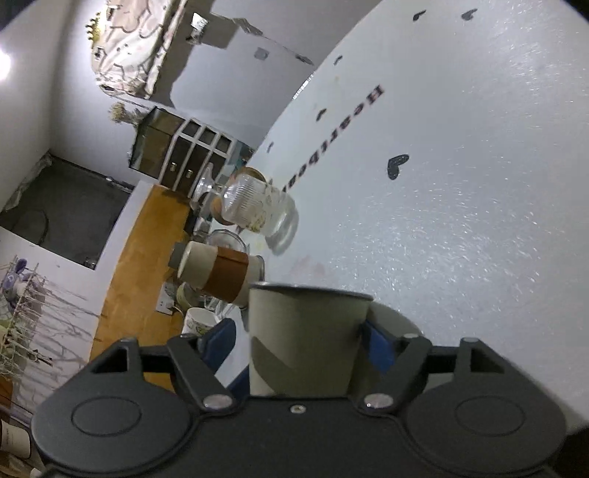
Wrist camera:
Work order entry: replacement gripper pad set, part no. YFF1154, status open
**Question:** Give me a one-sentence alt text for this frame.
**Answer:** A tilted wrist-camera view of a black gripper around a pale cup on a light, glossy surface with dark heart marks.

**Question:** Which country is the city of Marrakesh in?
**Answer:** Marrakesh is in Morocco.

**Question:** Which is farther from the spot the photo was taken from, the mug at (197, 322) or the cup at (306, 338)?
**Answer:** mug

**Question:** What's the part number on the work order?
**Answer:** YFF1154

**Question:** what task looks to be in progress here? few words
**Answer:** Grasping a cup

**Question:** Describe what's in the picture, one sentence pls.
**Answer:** Black gripper jaws with blue pads sit around a pale cup on a light tabletop, with a brown-banded cup and a clear glass vessel behind it and a room with shelving beyond.

**Question:** I'd like to know which is nearer the camera: the spot at pixel (150, 86) or the spot at pixel (392, 468).
**Answer:** spot at pixel (392, 468)

**Question:** Depth estimate for the spot at pixel (390, 286), please. Answer in cm.
**Answer:** 17.3

**Question:** Which of the spot at pixel (164, 310) and the spot at pixel (330, 24) is the camera farther from?
**Answer:** spot at pixel (164, 310)

